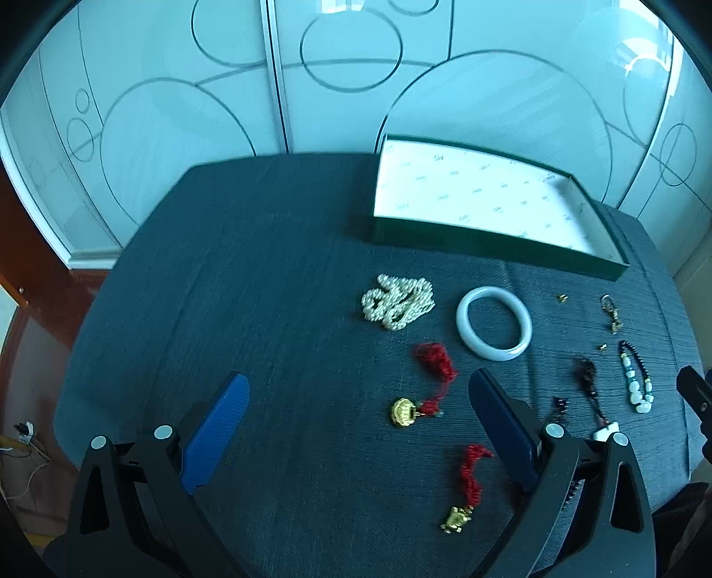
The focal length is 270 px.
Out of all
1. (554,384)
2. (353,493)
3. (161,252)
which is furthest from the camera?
(161,252)

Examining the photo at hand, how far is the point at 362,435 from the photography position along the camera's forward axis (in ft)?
0.547

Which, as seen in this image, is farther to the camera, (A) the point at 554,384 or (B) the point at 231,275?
(B) the point at 231,275

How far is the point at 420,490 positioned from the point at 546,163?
52.9 cm

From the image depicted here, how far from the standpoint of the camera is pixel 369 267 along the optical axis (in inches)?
9.76

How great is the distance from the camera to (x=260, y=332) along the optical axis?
21.2 centimetres

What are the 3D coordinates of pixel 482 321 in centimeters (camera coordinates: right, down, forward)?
(10.4, 2.0, 21.4)

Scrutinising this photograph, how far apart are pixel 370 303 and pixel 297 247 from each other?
100 millimetres

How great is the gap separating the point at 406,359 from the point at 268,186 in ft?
0.954

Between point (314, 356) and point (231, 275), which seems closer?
point (314, 356)

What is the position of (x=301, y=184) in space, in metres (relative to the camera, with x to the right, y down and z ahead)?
(-0.077, -0.150, 0.334)

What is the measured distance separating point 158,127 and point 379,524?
68.8 cm

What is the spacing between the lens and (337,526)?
130 mm

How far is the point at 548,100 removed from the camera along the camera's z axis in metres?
0.270

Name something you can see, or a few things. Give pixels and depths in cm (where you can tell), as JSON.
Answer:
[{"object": "pale jade bangle", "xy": [494, 329]}, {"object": "shallow green tray", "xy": [489, 242], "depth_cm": 23.7}, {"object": "dark grey fabric worktop", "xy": [267, 266], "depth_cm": 25.2}, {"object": "bunched pearl strand", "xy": [398, 302]}]

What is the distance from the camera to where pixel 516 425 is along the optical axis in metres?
0.068

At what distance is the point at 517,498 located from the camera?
0.423 feet

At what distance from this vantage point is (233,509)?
131mm
